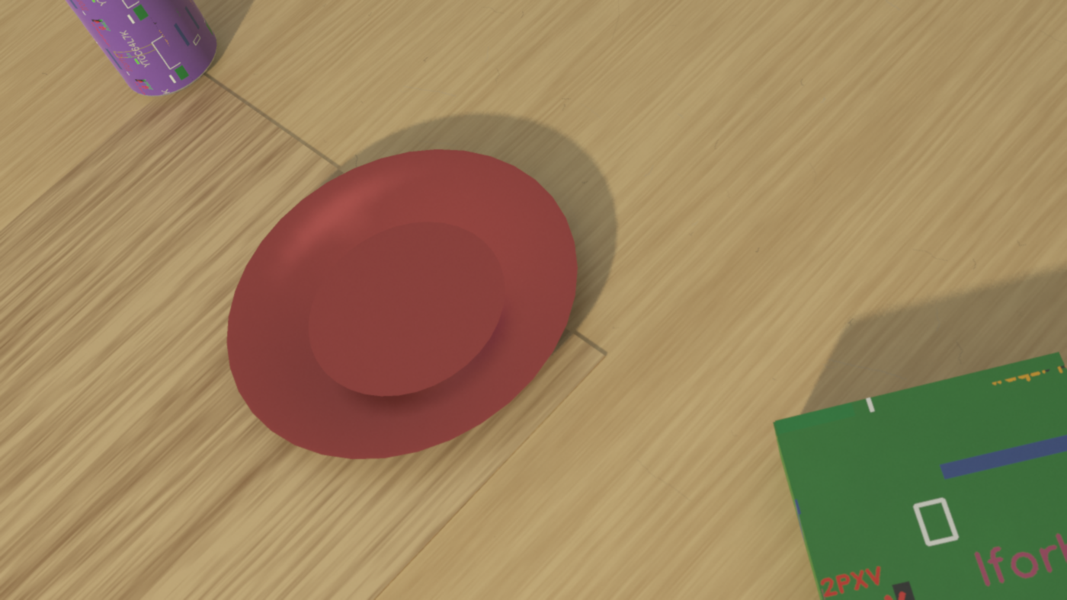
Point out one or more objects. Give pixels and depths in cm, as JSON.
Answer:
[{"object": "plate", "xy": [402, 304], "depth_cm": 70.3}]

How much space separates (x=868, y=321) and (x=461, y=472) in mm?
212

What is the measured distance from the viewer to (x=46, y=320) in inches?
30.22

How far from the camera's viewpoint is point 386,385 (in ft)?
2.218

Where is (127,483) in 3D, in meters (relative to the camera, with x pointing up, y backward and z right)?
(-0.097, -0.688, -0.215)

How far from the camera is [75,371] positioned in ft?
2.428

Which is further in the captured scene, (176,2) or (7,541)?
(176,2)

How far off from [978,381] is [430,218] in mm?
311

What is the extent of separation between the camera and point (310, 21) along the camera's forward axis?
85.8cm

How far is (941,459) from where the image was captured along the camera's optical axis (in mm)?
549

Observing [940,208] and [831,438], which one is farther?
[940,208]

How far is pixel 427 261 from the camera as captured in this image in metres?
0.714

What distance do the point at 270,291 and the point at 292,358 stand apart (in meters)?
0.047

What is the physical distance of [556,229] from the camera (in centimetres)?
69.0

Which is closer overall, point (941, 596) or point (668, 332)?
point (941, 596)

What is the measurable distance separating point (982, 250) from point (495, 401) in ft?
0.821

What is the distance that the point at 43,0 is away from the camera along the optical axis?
94.5cm

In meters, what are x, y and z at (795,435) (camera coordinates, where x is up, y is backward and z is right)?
(-0.060, -0.572, 0.115)
